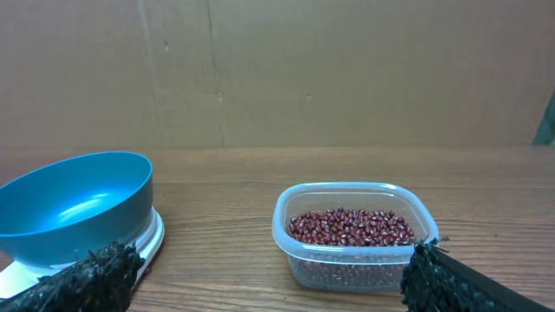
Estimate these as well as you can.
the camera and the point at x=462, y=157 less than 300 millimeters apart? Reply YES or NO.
NO
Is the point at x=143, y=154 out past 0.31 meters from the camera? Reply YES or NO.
YES
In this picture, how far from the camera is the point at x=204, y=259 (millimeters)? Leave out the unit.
341
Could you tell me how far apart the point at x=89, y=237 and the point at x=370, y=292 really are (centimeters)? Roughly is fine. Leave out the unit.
28
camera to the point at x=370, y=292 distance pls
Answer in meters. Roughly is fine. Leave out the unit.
0.29
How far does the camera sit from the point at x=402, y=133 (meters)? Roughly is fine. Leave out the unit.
0.62
